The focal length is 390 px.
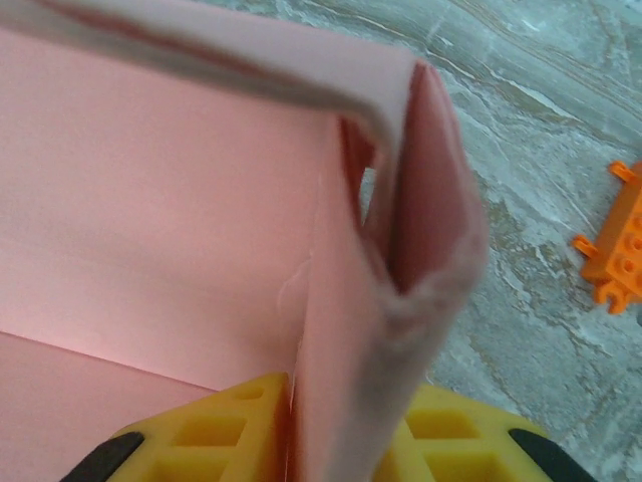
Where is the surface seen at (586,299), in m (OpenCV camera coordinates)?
(0.161, 0.035, 0.236)

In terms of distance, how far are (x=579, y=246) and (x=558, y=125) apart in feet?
0.28

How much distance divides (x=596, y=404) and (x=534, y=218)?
112 mm

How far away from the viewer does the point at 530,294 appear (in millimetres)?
230

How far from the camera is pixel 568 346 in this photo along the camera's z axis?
0.23 meters

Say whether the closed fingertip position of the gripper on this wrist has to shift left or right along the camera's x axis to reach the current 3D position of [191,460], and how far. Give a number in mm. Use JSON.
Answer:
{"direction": "left", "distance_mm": 21}

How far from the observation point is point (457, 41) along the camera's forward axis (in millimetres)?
262

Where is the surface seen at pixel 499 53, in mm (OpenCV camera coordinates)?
(121, -129, 266)

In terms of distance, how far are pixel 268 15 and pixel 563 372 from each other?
0.902ft

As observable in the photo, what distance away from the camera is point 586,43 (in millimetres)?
283

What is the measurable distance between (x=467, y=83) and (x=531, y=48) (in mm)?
62

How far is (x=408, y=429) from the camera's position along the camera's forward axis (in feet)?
0.22

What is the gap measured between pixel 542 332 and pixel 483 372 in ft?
0.15

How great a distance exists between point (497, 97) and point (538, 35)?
0.219ft

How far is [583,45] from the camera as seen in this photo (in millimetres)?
282

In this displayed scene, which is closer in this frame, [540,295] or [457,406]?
[457,406]

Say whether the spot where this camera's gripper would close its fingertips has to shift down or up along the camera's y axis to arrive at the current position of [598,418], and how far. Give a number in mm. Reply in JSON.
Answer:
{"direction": "down", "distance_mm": 65}

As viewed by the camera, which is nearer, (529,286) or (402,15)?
(529,286)

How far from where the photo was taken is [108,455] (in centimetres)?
5.9

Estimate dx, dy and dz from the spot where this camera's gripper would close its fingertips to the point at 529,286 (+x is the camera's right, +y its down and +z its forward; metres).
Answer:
(0.122, -0.009, 0.138)

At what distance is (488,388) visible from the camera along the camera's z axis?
21.3 cm

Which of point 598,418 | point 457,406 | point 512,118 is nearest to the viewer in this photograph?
point 457,406

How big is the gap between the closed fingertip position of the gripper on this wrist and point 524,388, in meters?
0.17

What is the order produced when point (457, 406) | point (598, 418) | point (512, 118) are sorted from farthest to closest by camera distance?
point (512, 118)
point (598, 418)
point (457, 406)

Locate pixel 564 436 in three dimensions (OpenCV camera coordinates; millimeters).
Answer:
(134, 108, 214)

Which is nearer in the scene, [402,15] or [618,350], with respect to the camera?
[618,350]

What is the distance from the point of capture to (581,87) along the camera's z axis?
10.74 inches
